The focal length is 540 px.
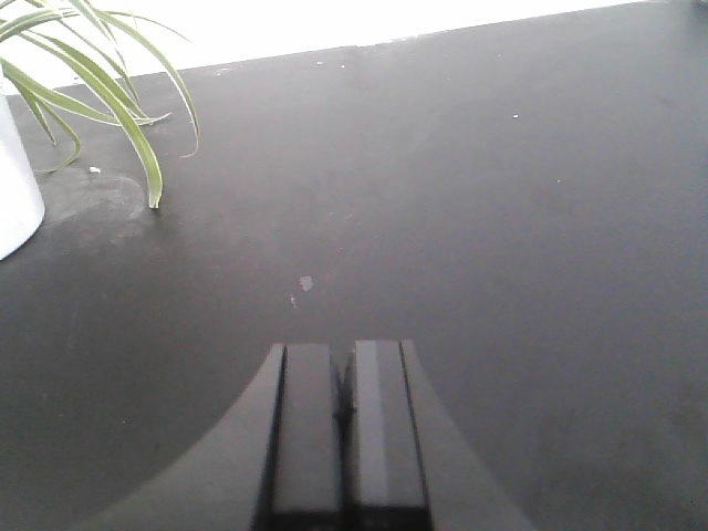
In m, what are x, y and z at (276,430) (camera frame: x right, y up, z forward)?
(-0.011, -0.031, 0.089)

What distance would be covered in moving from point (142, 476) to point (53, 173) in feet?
1.269

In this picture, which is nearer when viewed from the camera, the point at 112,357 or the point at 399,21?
the point at 112,357

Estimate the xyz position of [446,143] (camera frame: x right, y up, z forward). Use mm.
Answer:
(91, 85, 475)

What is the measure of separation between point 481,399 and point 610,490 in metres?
0.062

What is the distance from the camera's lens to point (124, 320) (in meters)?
0.343

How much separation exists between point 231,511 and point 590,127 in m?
0.468

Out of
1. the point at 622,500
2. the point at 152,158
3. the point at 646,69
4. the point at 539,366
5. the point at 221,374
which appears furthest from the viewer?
the point at 646,69

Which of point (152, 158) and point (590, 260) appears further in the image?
point (152, 158)

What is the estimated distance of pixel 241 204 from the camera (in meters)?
0.441

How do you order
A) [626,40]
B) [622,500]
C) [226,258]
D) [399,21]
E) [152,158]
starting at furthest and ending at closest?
1. [399,21]
2. [626,40]
3. [152,158]
4. [226,258]
5. [622,500]

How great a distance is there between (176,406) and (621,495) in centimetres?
20.5

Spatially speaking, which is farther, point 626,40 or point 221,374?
point 626,40

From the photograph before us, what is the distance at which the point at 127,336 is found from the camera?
32.9 centimetres

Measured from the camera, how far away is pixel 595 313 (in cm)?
29.1

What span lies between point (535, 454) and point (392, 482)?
0.179m

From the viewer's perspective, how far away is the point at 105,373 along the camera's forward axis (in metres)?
0.306

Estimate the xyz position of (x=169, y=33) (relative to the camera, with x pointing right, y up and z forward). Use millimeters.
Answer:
(-232, 280, 740)

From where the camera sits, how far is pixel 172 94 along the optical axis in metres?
0.680

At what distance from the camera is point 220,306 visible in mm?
341

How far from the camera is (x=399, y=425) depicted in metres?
0.090

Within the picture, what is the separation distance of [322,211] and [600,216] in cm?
19.2

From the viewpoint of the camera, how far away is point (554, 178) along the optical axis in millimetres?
404
